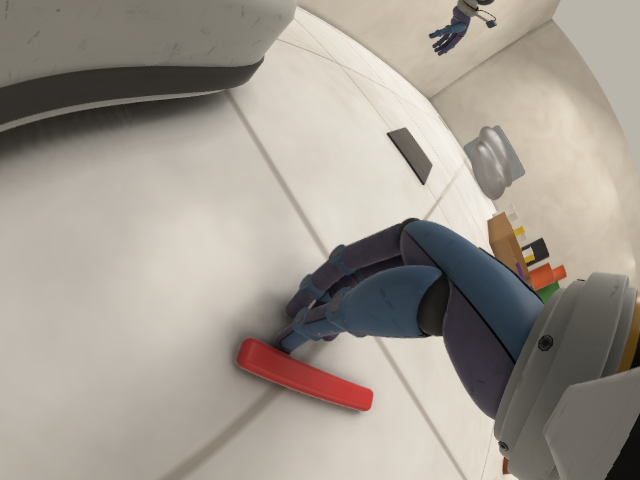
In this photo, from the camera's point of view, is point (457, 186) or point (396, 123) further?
point (457, 186)

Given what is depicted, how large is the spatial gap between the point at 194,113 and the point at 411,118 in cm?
104.7

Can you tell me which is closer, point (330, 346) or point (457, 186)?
point (330, 346)

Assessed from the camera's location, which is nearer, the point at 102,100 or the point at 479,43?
the point at 102,100

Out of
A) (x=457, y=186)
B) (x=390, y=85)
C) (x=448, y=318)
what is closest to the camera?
(x=448, y=318)

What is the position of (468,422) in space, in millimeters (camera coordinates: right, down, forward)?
(257, 316, 311)

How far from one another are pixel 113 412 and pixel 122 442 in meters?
0.018

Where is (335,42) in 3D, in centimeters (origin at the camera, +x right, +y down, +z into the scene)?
(6.2, -79.6, 81.7)

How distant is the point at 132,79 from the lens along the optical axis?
0.113 metres

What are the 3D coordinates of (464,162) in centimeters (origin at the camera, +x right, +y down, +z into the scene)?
(141.6, -75.9, 215.7)

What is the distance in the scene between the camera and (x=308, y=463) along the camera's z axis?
0.456ft

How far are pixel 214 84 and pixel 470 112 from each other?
12.765 feet

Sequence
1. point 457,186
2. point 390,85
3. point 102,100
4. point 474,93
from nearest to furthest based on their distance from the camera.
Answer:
point 102,100 → point 457,186 → point 390,85 → point 474,93

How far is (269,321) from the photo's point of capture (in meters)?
0.178

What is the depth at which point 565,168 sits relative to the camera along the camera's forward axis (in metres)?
2.302

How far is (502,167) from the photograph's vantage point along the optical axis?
201.2 cm

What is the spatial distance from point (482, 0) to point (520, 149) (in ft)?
11.058

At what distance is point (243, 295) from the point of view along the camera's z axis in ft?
0.567

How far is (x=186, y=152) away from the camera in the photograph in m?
0.186

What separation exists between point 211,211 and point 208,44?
128 mm

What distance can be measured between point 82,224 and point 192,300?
89mm

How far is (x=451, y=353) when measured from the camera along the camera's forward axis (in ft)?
0.219

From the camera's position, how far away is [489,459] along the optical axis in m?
0.322
